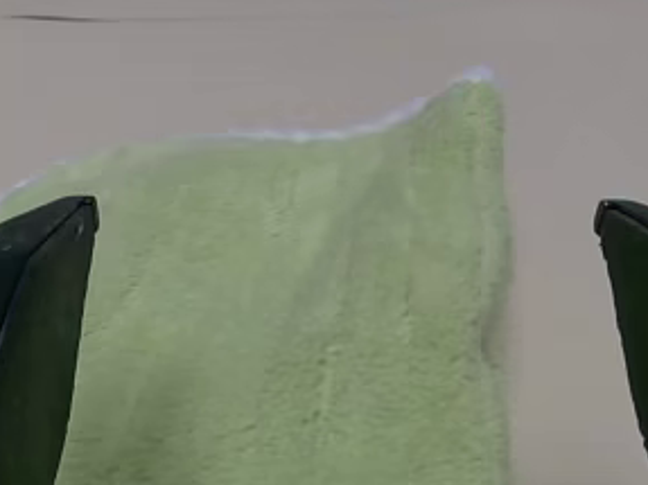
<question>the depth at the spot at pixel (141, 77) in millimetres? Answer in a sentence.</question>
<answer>That's 403 millimeters.</answer>
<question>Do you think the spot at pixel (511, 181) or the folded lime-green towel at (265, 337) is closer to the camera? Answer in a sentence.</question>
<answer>It looks like the folded lime-green towel at (265, 337) is nearer.</answer>
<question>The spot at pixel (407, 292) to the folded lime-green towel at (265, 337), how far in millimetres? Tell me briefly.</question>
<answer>About 35 millimeters, straight-line.</answer>
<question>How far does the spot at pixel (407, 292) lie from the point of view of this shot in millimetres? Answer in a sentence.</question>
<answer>Its depth is about 216 millimeters.</answer>
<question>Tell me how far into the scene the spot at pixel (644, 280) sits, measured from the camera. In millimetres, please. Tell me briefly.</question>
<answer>Approximately 113 millimeters.</answer>
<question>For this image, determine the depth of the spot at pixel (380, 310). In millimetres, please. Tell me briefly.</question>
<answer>212 millimeters, roughly.</answer>
